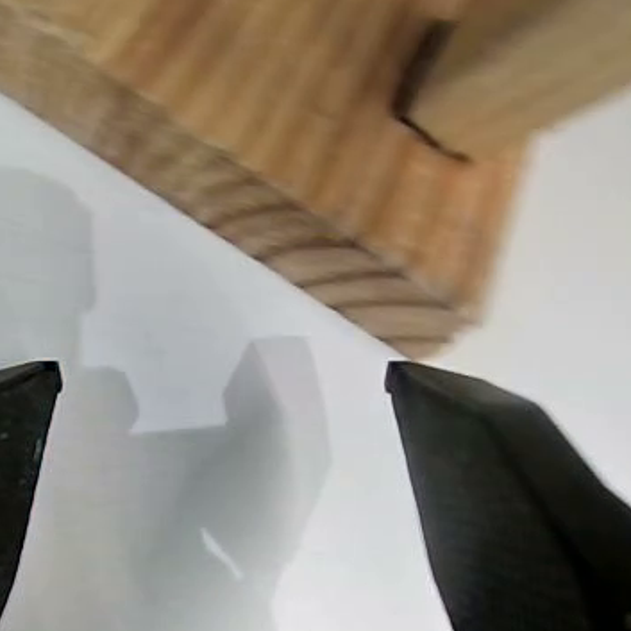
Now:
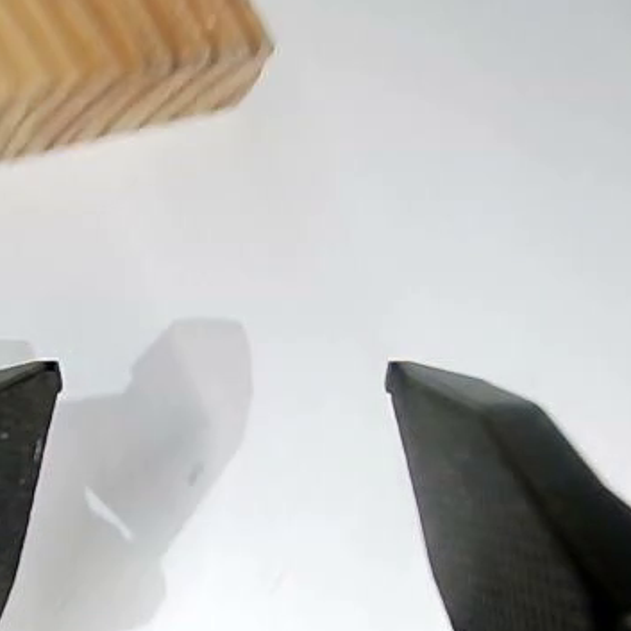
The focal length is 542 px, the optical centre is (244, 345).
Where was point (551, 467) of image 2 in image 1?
on the gripper
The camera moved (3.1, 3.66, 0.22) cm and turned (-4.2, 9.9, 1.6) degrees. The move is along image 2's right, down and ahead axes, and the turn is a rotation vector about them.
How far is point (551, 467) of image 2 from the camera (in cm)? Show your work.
In image 1: it moves with the camera, so can't triangulate
Estimated depth ≈ 6.2 cm
